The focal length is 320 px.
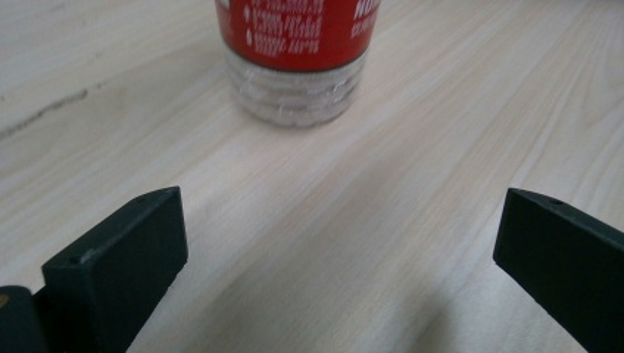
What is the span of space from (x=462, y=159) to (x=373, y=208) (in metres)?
0.05

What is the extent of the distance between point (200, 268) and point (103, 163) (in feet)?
0.22

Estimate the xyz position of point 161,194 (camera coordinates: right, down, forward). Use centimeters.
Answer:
(-3.6, 0.4, 7.6)

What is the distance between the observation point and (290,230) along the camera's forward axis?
4.95 inches

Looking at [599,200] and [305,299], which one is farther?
[599,200]

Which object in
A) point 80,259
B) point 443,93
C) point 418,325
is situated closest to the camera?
point 80,259

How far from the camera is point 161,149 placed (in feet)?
0.47

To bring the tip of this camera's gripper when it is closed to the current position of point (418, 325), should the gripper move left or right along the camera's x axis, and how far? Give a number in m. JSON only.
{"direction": "right", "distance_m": 0.027}

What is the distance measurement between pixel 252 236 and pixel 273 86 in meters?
0.06

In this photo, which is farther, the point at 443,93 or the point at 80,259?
the point at 443,93

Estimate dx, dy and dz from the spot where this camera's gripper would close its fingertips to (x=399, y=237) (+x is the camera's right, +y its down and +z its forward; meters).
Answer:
(0.025, 0.016, 0.012)

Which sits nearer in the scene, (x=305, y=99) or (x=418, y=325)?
(x=418, y=325)

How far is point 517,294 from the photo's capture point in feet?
0.38

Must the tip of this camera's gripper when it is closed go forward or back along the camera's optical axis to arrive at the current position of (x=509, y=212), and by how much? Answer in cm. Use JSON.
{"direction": "back", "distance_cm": 3.1}

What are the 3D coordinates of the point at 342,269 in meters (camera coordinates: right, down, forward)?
(0.011, 0.034, 0.118)

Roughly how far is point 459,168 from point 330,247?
71 mm

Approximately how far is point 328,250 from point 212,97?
97 mm

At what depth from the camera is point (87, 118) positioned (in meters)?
0.15

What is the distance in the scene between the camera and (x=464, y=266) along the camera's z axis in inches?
4.75

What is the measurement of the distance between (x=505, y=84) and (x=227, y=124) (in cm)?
15.0

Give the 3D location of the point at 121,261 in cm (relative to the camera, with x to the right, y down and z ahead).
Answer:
(-3.6, 1.6, 6.0)

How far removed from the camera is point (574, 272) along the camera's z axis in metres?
0.07

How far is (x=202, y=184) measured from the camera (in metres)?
0.14

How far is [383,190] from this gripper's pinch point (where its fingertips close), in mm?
31

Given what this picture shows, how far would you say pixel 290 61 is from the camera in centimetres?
11.5

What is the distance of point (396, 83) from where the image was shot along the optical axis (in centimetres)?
17.1

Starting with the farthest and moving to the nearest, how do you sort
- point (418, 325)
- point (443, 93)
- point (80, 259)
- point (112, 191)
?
point (443, 93) → point (112, 191) → point (418, 325) → point (80, 259)
